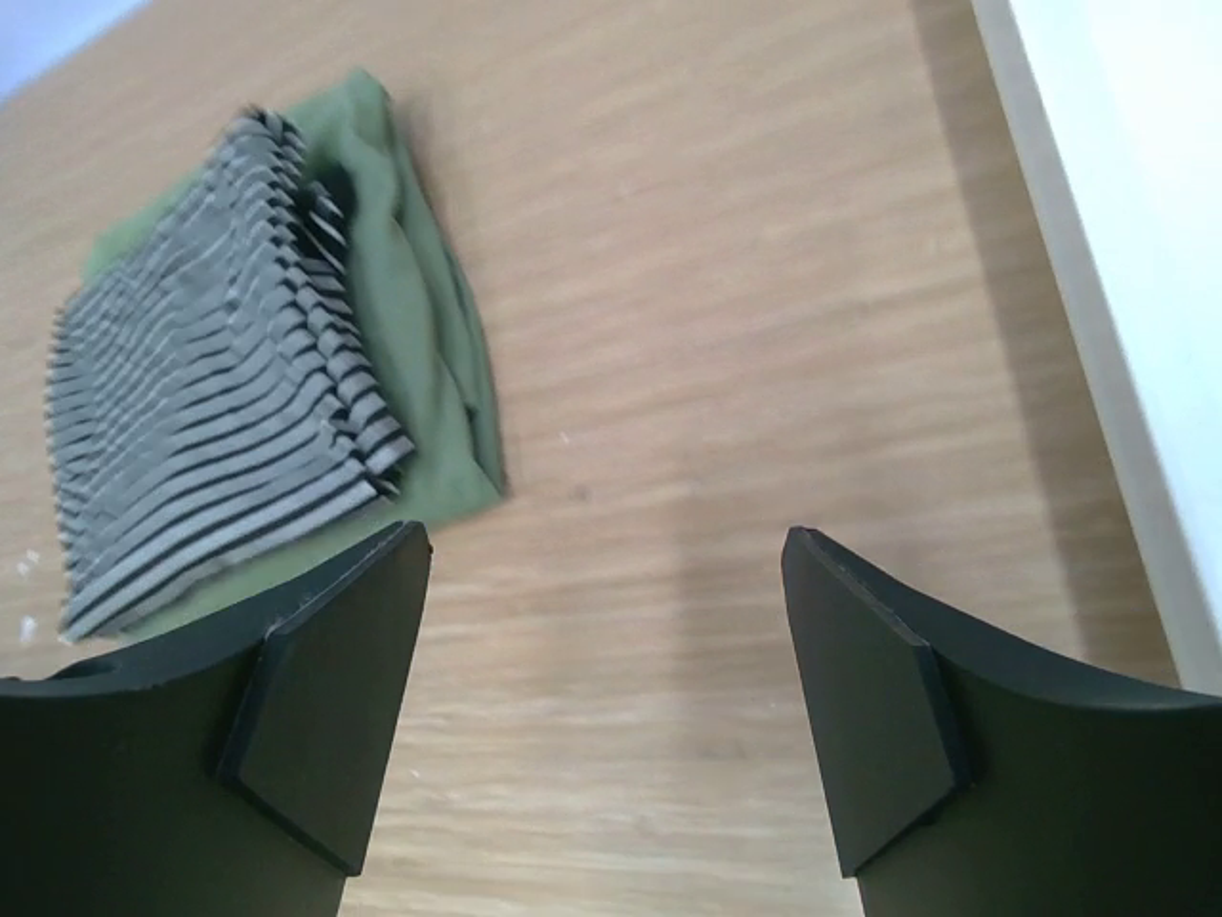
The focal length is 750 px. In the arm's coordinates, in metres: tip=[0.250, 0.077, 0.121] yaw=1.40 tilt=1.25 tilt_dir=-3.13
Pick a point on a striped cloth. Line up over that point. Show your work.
Striped cloth: pixel (222, 425)
Where the gripper would land: (763, 609)
Offset right in the image ≈ -0.202 m
Offset up in the image ≈ 0.078 m
Image right, in the arm's axes = (cos(yaw), sin(yaw)) = (cos(1.40), sin(1.40)) = (0.170, 0.985)
Image up, in the arm's axes = (-sin(yaw), cos(yaw)) = (-0.985, 0.170)
Move = offset right × image right + offset up × image up = -0.202 × (0.170, 0.985) + 0.078 × (-0.985, 0.170) = (-0.111, -0.186) m
Goal = tip + move = (0.250, 0.077) + (-0.111, -0.186) = (0.139, -0.109) m
Distance to move = √((-0.111)² + (-0.186)²) = 0.217 m
Lined up before moving (within 0.02 m)? 0.217 ≥ 0.02, so no
